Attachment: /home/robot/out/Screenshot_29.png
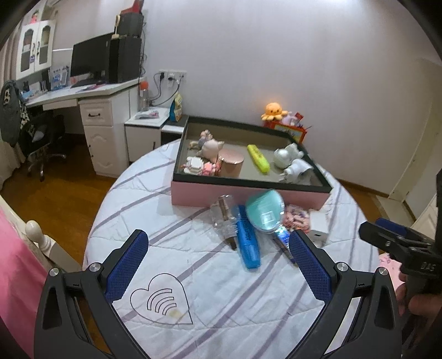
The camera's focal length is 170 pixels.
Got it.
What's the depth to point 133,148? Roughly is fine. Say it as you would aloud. One hundred twenty-three centimetres
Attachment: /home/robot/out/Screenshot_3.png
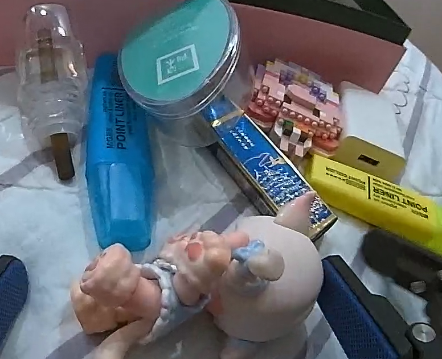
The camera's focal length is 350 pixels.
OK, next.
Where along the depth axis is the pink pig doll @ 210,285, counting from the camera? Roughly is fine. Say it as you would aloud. Nine centimetres
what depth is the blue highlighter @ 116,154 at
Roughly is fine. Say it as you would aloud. Twelve centimetres
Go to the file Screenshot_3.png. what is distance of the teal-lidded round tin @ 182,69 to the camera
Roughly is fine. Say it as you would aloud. Twelve centimetres
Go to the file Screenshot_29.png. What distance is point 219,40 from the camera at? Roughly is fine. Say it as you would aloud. Ninety-nine centimetres
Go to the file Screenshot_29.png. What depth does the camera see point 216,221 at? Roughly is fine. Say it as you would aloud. Twenty-four centimetres
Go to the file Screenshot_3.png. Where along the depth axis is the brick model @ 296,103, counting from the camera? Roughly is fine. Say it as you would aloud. Sixteen centimetres
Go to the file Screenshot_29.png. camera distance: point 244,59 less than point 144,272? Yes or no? No
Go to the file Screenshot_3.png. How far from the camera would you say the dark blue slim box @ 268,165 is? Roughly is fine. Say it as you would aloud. Fourteen centimetres
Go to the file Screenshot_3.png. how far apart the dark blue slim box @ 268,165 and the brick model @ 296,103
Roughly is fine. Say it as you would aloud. Four centimetres
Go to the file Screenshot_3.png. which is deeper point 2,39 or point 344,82 Point 344,82
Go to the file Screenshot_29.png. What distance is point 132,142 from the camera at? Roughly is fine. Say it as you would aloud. One hundred nineteen centimetres
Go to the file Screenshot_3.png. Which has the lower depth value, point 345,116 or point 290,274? Point 290,274
